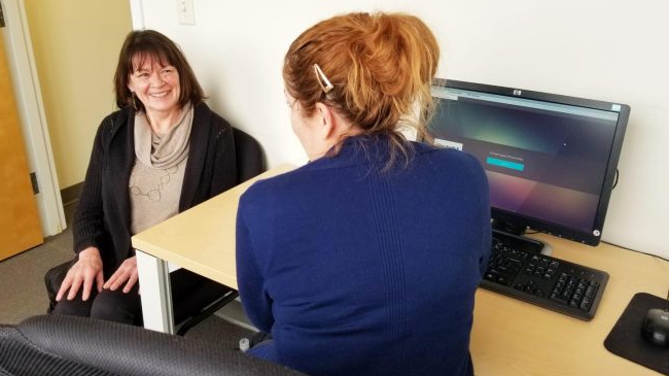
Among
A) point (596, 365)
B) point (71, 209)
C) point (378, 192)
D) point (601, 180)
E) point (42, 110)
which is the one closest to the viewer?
point (378, 192)

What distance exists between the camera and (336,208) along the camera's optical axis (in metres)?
0.76

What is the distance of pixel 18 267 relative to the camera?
2.51 metres

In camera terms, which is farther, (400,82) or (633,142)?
(633,142)

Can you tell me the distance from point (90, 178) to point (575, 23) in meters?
1.53

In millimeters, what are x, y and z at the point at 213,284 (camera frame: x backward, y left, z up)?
(-1710, 390, -312)

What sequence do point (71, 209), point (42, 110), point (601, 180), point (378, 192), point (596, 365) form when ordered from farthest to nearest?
1. point (71, 209)
2. point (42, 110)
3. point (601, 180)
4. point (596, 365)
5. point (378, 192)

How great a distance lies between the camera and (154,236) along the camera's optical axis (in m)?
1.36

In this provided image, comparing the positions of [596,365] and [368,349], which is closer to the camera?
[368,349]

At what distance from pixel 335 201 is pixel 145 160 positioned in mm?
1117

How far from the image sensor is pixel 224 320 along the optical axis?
7.19 feet

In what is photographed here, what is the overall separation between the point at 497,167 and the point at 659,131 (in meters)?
0.36

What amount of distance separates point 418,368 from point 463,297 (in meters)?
0.14

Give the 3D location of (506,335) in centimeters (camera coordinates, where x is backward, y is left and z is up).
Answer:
(-104, -33, -28)

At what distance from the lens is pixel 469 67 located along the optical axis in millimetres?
1428

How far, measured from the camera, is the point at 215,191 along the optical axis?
68.5 inches

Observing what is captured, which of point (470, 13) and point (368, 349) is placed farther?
point (470, 13)

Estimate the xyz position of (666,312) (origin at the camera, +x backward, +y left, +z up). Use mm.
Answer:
(-1032, -636, -239)

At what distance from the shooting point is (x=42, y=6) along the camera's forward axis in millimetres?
2739

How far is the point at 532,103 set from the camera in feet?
4.06

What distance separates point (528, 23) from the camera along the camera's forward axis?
131 cm

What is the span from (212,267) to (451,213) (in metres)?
0.64

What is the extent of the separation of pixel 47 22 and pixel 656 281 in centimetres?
292
